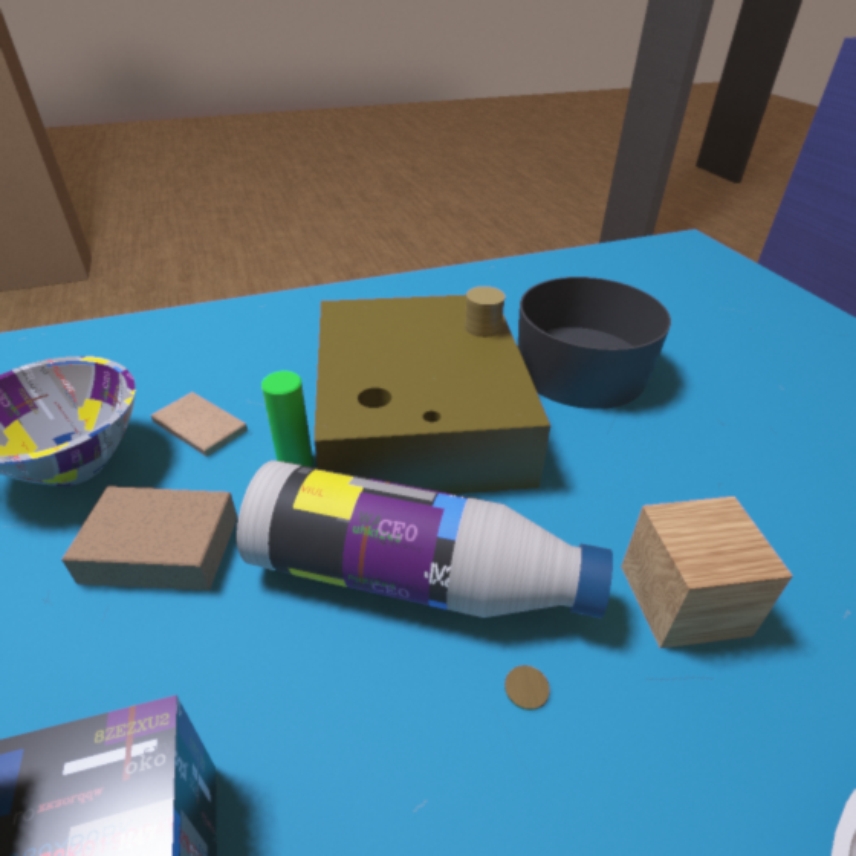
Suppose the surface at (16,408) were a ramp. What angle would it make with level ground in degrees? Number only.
60
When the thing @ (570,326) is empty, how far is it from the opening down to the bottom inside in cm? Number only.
4
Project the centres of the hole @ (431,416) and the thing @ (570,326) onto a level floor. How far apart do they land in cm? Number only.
16
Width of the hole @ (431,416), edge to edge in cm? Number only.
1
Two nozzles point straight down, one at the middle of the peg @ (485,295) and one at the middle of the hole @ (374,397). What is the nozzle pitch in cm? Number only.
10
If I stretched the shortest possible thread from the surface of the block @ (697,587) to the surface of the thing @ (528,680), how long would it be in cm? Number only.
6
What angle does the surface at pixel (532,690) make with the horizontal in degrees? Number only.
0
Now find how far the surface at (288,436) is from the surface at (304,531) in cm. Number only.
8
